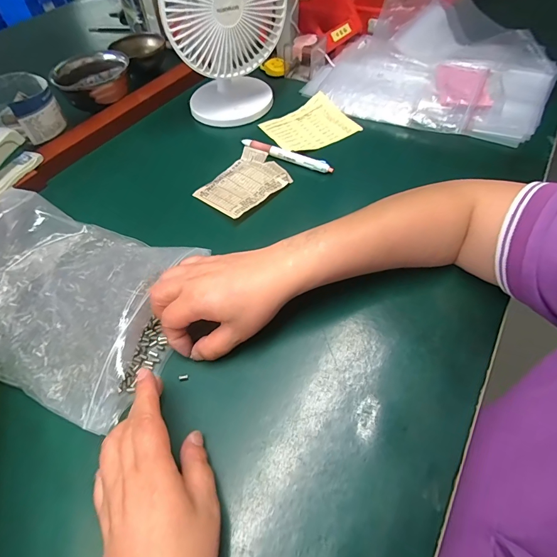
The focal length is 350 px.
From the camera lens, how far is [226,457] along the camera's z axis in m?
0.279

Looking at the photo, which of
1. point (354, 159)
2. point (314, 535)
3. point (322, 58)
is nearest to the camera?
point (314, 535)

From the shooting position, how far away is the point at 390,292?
354 millimetres

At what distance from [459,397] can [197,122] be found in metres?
0.515

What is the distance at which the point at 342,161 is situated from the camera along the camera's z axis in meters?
0.482

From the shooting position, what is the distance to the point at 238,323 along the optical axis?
0.290m

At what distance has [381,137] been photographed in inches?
20.32

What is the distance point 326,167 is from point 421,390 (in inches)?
11.35

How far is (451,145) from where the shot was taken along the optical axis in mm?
481

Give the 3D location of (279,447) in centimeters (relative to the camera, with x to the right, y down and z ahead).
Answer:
(0.0, 13.1, 28.0)

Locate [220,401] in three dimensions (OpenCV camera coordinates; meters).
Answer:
(-0.050, 0.104, 0.301)

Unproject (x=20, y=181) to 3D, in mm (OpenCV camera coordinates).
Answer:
(-353, -132, 450)

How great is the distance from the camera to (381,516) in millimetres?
254

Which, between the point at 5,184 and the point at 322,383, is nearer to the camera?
the point at 322,383

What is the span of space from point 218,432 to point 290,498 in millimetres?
71

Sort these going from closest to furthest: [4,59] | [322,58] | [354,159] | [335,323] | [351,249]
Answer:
1. [351,249]
2. [335,323]
3. [354,159]
4. [322,58]
5. [4,59]

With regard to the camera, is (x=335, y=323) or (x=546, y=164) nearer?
(x=335, y=323)

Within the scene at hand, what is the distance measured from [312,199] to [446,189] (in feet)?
0.530

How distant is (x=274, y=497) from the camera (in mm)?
263

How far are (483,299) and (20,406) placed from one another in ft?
1.421

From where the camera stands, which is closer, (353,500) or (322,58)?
(353,500)

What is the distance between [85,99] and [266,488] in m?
0.625

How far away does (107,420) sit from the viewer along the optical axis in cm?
27.6
